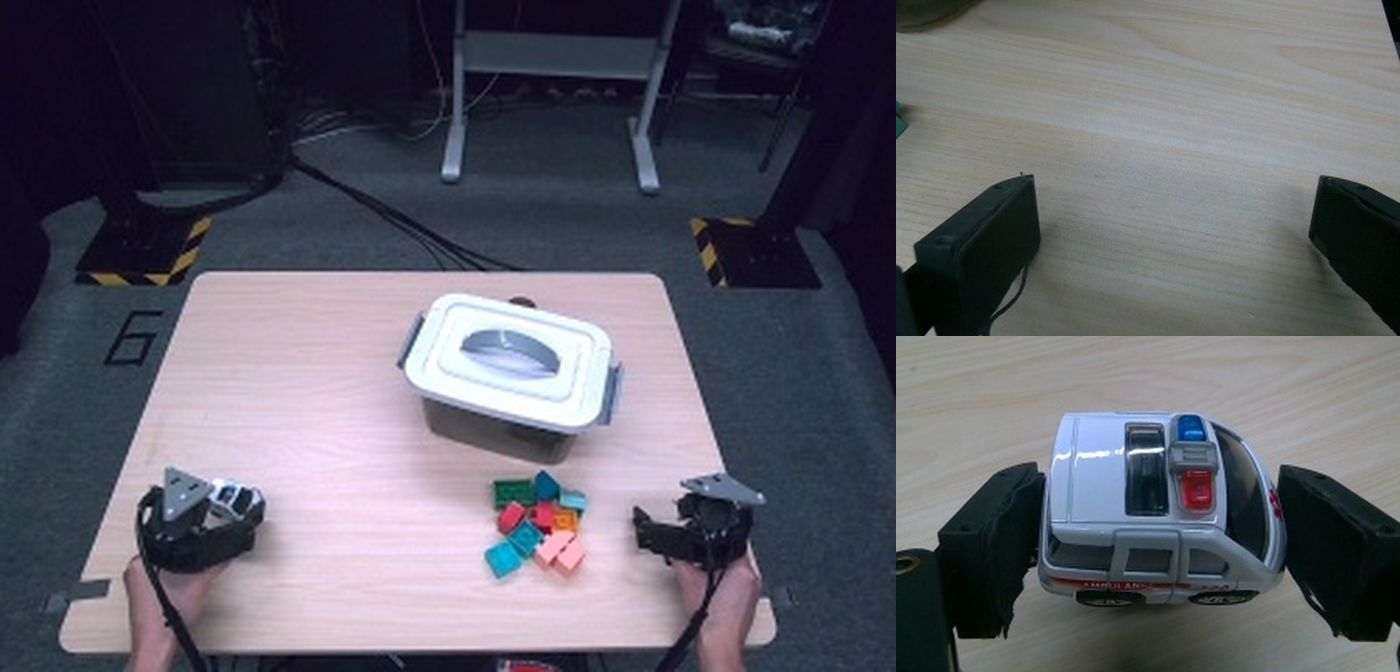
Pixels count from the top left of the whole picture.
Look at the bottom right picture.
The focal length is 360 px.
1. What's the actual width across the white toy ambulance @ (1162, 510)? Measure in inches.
about 2.1 inches
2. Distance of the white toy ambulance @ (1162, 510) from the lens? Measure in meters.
about 0.074 meters
